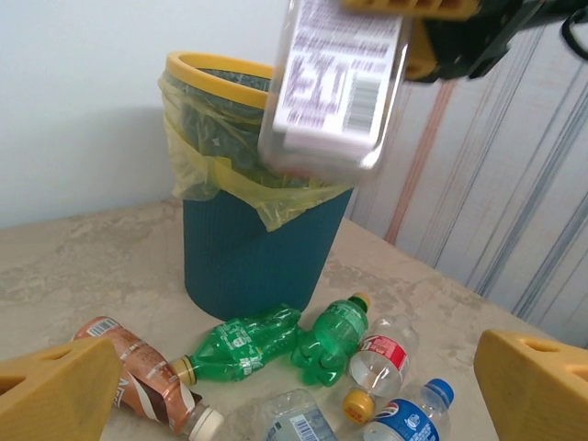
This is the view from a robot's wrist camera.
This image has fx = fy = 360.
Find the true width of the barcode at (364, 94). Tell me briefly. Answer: The barcode at (364, 94): about 13 millimetres.
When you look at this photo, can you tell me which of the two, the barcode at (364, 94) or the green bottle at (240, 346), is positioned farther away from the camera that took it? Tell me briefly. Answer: Farther: the green bottle
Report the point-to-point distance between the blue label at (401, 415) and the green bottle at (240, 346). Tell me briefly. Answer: Best guess: 178 millimetres.
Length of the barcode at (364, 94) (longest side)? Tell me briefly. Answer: About 27 millimetres, I think.
